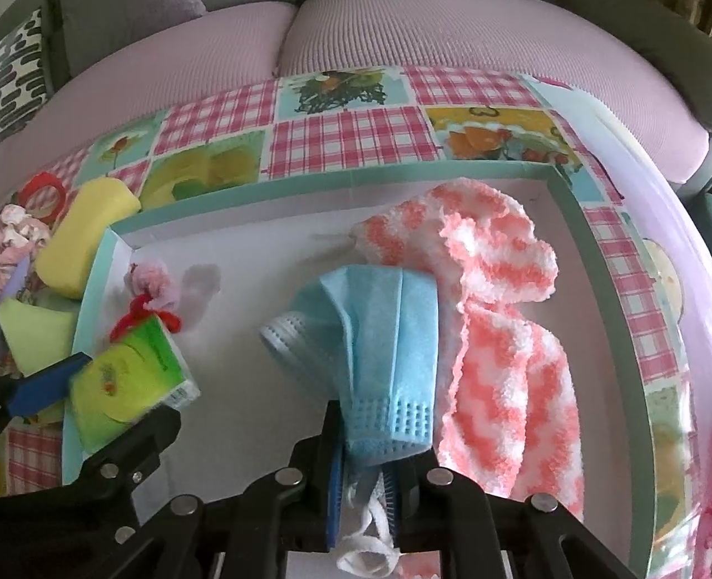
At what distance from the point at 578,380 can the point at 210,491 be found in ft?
0.62

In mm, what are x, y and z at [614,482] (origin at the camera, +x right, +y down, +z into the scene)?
(125, 89, 109)

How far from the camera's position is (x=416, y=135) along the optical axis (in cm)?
23.8

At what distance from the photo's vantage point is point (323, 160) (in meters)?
0.23

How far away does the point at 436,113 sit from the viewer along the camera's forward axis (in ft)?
0.82

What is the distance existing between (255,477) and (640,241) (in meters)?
0.28

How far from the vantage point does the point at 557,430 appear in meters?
0.12

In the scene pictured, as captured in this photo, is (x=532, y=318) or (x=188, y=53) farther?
(x=188, y=53)

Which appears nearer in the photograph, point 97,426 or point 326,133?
point 97,426

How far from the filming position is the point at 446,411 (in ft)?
0.33

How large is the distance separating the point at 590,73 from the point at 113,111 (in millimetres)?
691

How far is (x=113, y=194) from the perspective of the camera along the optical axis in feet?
0.67

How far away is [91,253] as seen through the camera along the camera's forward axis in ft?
0.63

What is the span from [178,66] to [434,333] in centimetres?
54.5

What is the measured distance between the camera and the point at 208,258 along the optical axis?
0.20 meters

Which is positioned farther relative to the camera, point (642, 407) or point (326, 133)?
point (326, 133)

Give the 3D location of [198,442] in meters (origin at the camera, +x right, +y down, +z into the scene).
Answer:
(-0.080, 0.075, 0.146)
